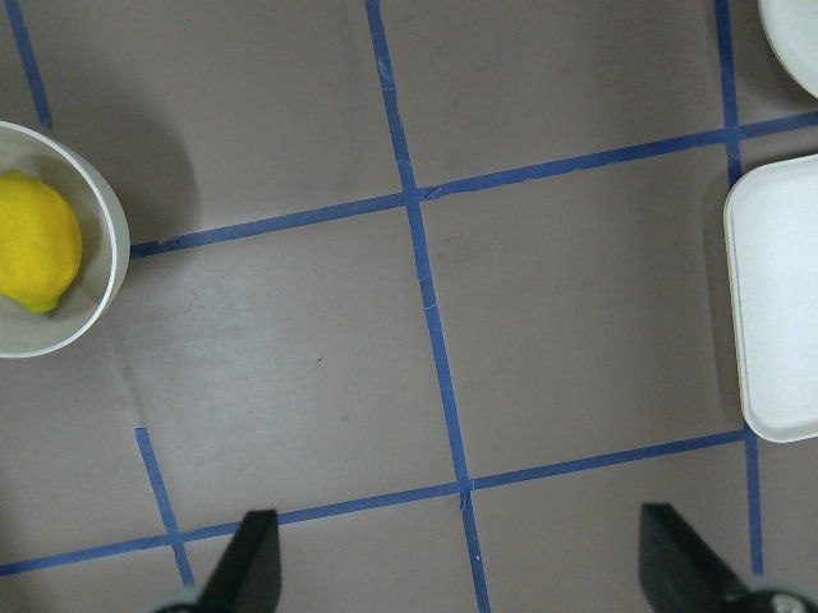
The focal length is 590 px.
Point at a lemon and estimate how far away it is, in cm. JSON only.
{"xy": [41, 239], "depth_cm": 38.9}
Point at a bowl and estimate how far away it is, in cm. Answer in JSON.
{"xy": [30, 335], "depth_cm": 41.0}
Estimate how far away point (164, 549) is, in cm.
50.3
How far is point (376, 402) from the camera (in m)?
0.48
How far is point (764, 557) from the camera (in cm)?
51.4
